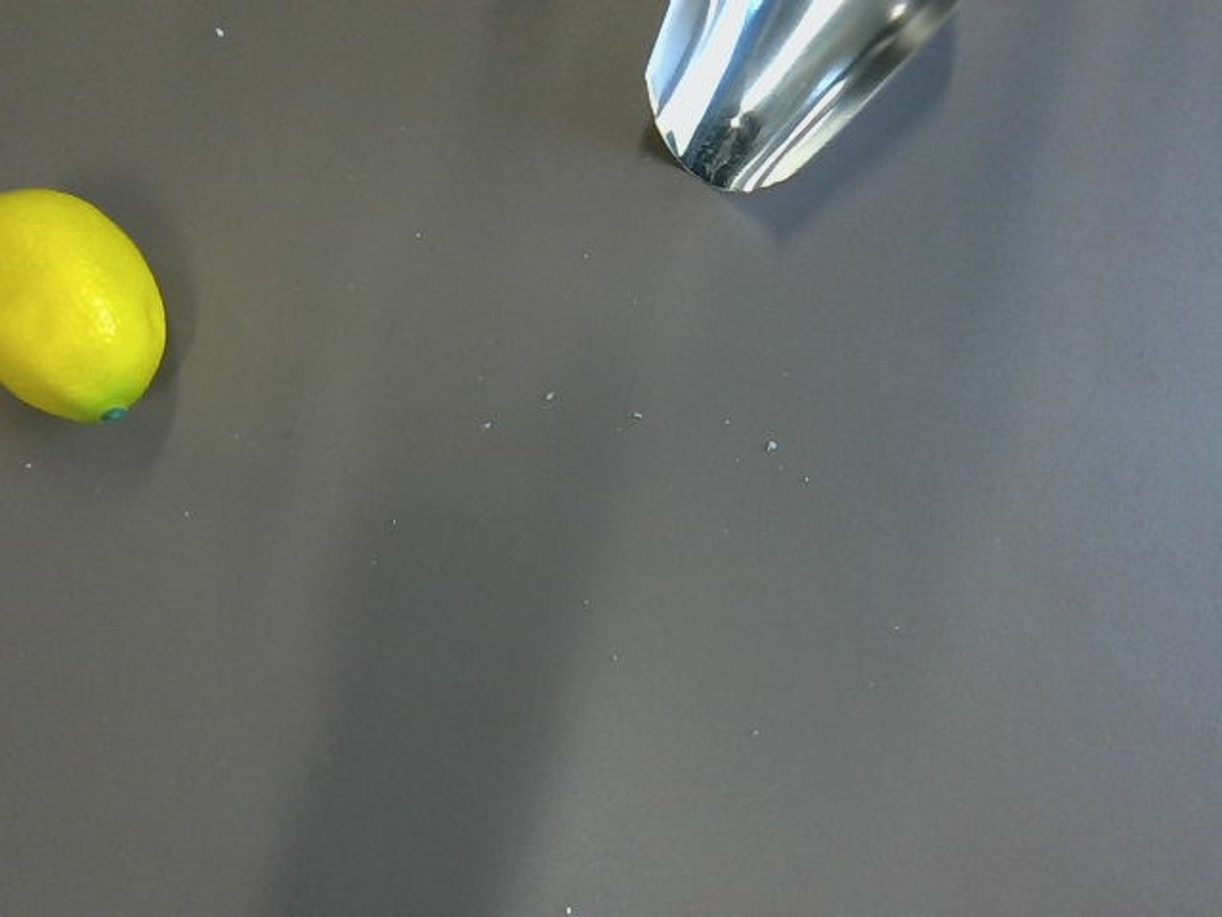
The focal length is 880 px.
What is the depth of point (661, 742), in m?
0.334
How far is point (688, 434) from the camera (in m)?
0.340
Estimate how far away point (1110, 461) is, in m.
0.329
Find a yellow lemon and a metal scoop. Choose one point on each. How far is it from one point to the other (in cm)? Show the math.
Yellow lemon: pixel (83, 316), depth ~ 30.1 cm
Metal scoop: pixel (753, 81), depth ~ 32.7 cm
Gap in the image plane ~ 25.0 cm
Depth gap = 32.7 - 30.1 = 2.6 cm
Total distance = sqrt(gap in the image plane**2 + depth gap**2) = sqrt(25.0**2 + 2.6**2) = 25.1 cm
